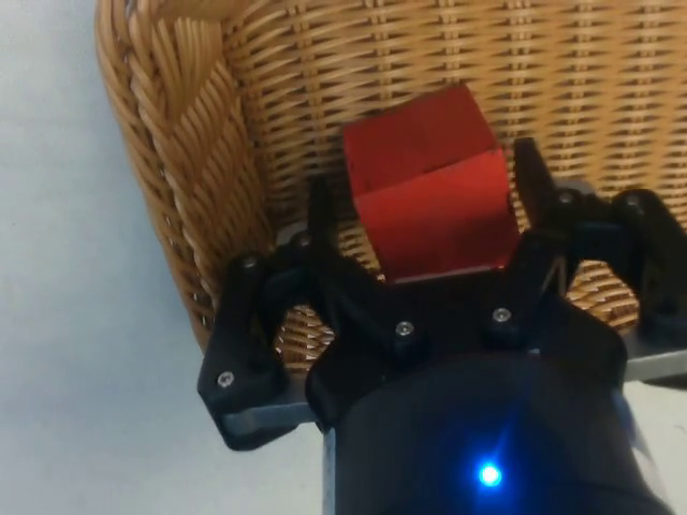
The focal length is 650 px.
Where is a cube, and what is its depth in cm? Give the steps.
Location: (429, 178)
Edge pixels: (352, 197), (507, 171)
Size in pixels = sqrt((507 - 352)**2 + (197 - 171)**2) = 157 px
Physical size ~ 5.0 cm
Depth = focal length * physical size / size in pixels = 650 * 5.0 / 157 = 20.7 cm
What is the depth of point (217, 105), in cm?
22.2
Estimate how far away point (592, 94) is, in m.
0.26
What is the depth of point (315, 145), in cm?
25.5
